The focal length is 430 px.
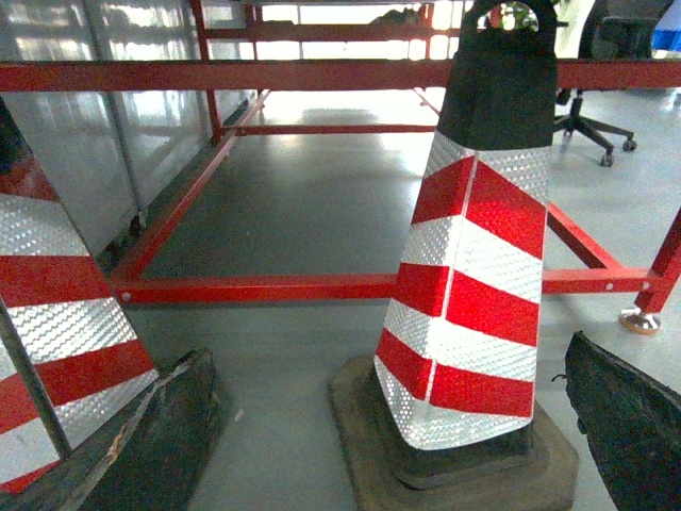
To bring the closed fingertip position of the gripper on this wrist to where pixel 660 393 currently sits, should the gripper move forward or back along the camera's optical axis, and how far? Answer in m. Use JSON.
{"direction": "back", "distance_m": 0.022}

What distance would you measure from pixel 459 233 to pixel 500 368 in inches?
8.47

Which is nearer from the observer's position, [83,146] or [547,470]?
[547,470]

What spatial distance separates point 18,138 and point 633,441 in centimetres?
57.0

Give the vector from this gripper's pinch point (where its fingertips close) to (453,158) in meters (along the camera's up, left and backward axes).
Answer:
(0.145, -0.108, -0.382)

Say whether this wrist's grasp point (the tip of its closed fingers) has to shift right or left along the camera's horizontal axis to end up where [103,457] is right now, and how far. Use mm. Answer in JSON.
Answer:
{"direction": "left", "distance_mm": 47}

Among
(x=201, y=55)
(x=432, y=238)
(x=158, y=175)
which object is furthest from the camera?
(x=201, y=55)

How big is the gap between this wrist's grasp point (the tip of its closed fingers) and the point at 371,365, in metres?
0.775

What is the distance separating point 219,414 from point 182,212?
0.704 m

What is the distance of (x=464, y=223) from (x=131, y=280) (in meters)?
0.770

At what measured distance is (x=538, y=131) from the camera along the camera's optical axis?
45.8 centimetres

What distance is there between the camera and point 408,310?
1.998ft

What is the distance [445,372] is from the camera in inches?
22.05

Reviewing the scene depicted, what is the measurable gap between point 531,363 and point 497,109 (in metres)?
0.351

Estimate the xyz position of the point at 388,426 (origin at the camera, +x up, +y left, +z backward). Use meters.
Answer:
(-0.255, -0.062, -0.687)

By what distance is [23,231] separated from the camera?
459mm

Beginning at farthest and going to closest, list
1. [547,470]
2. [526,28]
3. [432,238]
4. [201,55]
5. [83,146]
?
[201,55], [83,146], [547,470], [432,238], [526,28]

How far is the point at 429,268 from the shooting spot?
54.3cm

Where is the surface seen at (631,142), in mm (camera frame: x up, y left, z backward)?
(649, -1458, -2211)

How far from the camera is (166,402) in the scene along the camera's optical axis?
80mm

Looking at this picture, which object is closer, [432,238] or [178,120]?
[432,238]

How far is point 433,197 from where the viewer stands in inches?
20.96

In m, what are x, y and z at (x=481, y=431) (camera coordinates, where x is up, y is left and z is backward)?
(-0.239, -0.191, -0.621)

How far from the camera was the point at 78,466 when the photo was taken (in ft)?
0.215

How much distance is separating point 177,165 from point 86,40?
24.43 inches

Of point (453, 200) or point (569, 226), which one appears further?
point (569, 226)

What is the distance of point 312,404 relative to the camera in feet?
2.658
